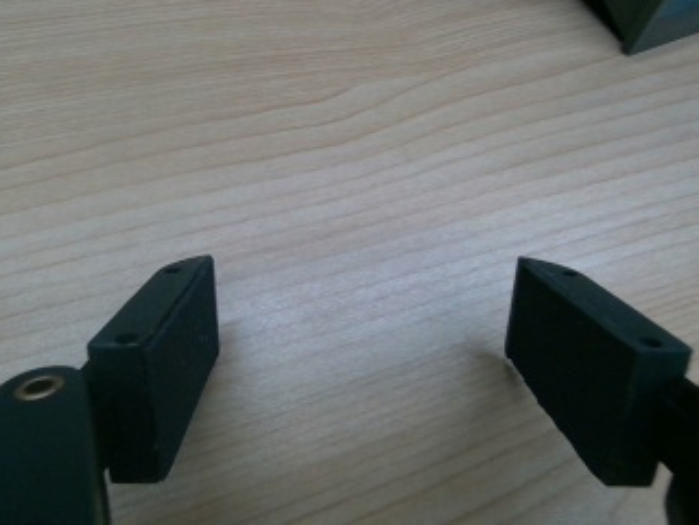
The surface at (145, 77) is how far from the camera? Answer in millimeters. 148 millimeters.
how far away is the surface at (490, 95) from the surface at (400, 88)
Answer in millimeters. 29 millimeters.
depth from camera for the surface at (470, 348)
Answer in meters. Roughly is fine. 0.11 meters.
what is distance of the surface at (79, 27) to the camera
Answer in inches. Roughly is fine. 6 inches.
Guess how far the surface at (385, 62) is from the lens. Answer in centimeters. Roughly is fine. 16 centimeters.
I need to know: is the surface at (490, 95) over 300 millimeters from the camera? No.
